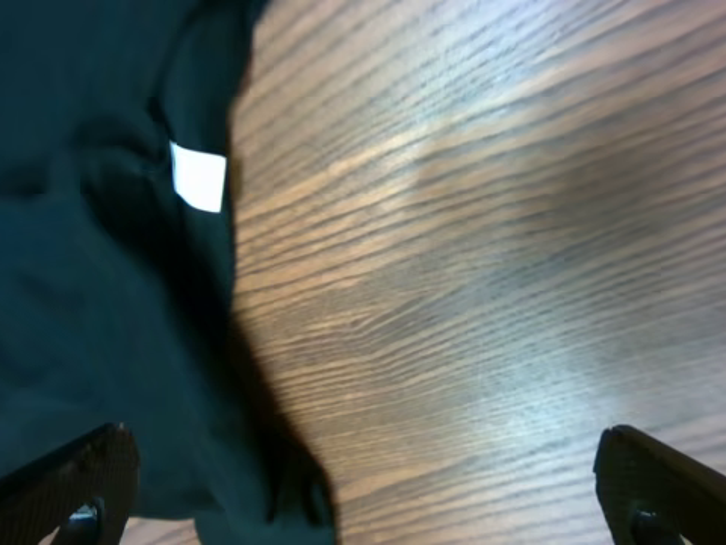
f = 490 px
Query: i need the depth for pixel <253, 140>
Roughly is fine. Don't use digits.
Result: Twenty-three centimetres.
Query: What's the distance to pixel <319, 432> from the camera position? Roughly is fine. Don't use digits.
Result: Twenty-eight centimetres.
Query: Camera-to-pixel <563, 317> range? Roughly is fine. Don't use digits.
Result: Twenty-one centimetres.
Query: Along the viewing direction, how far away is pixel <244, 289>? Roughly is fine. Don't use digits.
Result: Twenty-six centimetres.
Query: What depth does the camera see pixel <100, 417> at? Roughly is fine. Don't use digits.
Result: Thirty-three centimetres.
